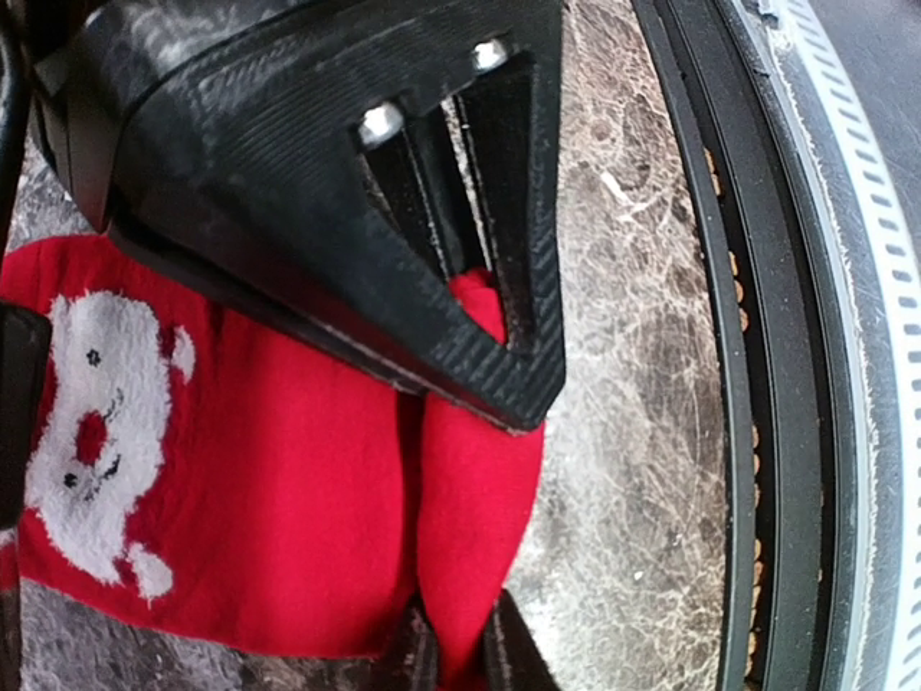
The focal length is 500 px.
I'm trying to aim at the bright red soft fabric sock — tell me the sideways and up/down shift. A rough figure will do. left: 4 cm, up: 2 cm
Checking: how far is the bright red soft fabric sock from my camera right now? A rough figure will do. approx. 9 cm
